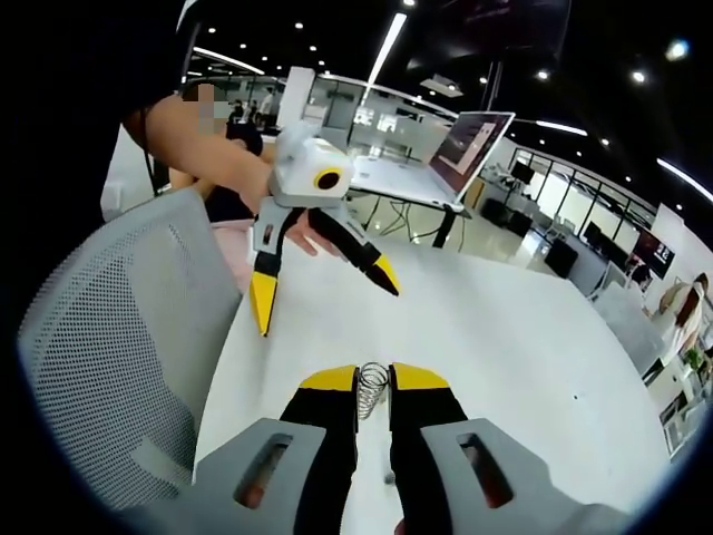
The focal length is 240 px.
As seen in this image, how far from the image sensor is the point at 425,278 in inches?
19.27

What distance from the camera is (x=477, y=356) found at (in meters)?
0.332

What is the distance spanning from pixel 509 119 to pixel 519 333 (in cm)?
44.6

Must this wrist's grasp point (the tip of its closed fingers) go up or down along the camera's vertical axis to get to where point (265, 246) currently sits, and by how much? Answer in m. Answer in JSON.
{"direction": "up", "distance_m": 0.076}

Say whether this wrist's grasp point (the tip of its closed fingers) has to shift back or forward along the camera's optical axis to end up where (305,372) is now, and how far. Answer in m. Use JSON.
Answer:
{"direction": "forward", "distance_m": 0.119}

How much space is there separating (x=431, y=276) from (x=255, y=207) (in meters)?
0.383

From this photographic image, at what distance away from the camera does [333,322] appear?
1.061ft

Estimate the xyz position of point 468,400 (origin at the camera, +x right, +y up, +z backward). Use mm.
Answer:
(136, -184, -256)

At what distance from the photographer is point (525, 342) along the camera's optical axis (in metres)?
0.386

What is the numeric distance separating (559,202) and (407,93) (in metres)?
4.360

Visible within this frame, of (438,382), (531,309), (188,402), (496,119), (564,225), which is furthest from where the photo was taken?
(564,225)

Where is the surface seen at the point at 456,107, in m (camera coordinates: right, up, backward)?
(2.099, 3.663, -4.386)

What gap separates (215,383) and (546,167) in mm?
6619

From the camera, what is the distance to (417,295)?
429 millimetres

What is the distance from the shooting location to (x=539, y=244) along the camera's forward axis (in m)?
4.017

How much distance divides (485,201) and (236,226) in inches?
185.52

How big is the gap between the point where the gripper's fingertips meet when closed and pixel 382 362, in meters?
0.175

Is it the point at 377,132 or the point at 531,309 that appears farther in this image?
the point at 377,132

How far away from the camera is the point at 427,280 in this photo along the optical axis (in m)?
0.485

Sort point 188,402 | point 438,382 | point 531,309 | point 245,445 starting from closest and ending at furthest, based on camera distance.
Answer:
point 245,445 < point 438,382 < point 188,402 < point 531,309

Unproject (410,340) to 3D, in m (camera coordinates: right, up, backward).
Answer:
(0.064, -0.114, -0.332)

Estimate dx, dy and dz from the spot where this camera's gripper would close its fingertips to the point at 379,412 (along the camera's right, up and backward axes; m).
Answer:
(0.010, -0.104, -0.098)

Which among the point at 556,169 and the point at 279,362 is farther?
the point at 556,169

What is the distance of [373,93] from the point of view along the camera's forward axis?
4.354m

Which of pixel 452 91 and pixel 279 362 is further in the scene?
pixel 452 91

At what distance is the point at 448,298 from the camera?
45.0cm

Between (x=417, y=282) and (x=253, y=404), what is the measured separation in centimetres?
36.8
